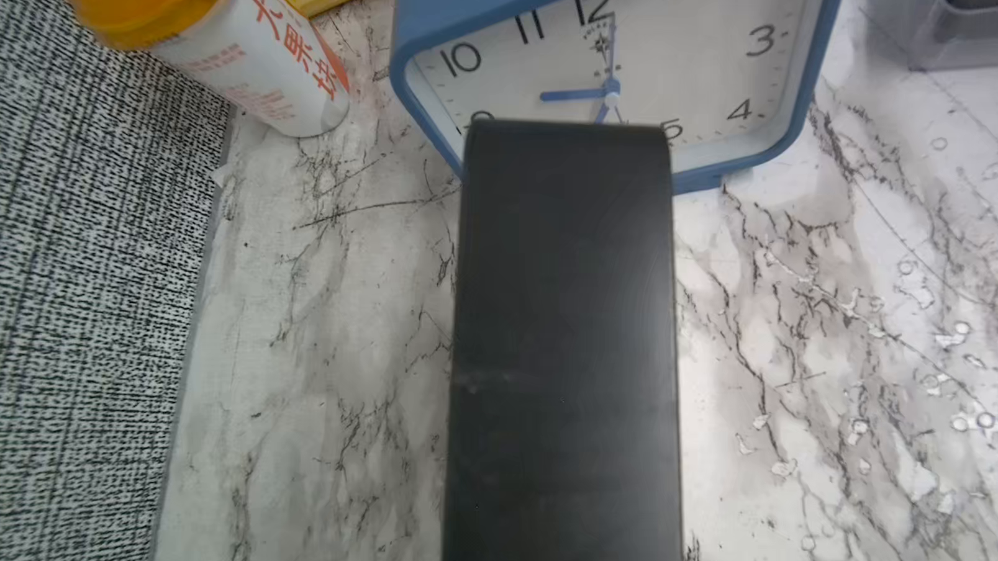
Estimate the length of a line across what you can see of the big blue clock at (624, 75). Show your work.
True size ≈ 14.7 cm
Opposite edges: (390, 75), (818, 75)
Size in pixels = 818 − 390 = 428 px
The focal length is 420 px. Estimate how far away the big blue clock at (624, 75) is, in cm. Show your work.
Distance from the camera = focal length × true size / size in pixels = 420 × 14.7 / 428 = 14.4 cm
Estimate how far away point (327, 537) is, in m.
0.219
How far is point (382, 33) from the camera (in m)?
0.276
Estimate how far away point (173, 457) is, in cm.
26.2
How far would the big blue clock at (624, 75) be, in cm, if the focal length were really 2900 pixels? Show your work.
Distance from the camera = focal length × true size / size in pixels = 2900 × 14.7 / 428 = 99.6 cm
